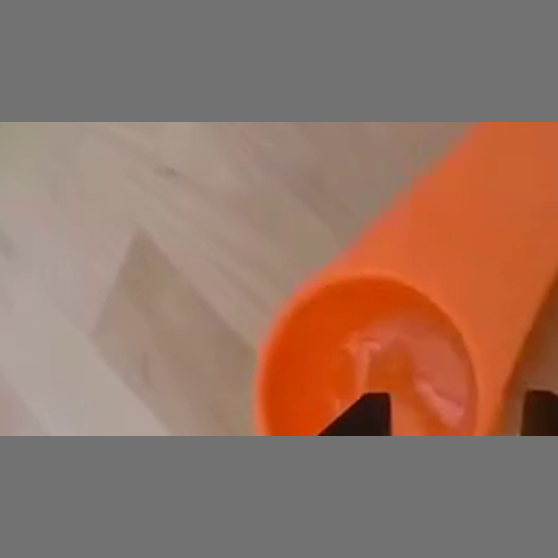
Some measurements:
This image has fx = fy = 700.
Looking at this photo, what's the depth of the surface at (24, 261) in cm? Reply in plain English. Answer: Its depth is about 28.8 cm.
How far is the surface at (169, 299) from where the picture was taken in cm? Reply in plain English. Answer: About 23.9 cm.
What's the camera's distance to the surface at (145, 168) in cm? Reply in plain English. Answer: 24.3 cm from the camera.
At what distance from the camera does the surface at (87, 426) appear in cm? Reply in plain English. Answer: It's 26.8 cm away.
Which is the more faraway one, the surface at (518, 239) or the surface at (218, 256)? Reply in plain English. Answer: The surface at (218, 256) is further away.
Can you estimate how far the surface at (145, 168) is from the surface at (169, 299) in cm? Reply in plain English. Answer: Roughly 4.4 cm.
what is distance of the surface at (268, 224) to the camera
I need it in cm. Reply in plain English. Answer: Estimated at 21.1 cm.
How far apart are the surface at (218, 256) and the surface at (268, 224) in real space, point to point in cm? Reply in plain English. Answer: Close to 2.2 cm.
